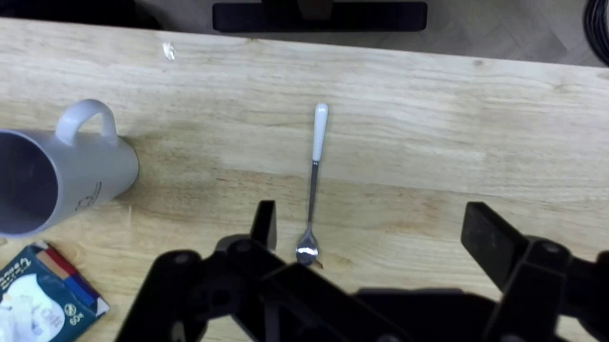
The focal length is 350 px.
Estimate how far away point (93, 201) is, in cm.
31.5
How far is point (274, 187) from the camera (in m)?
0.385
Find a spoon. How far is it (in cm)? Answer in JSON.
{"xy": [307, 251], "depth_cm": 38.4}
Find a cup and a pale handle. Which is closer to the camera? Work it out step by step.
Cup: pixel (68, 167), depth: about 27.2 cm
Pale handle: pixel (322, 107), depth: about 36.2 cm
Comparison: 27.2 < 36.2
Closer to the camera: cup
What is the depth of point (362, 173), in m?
0.377
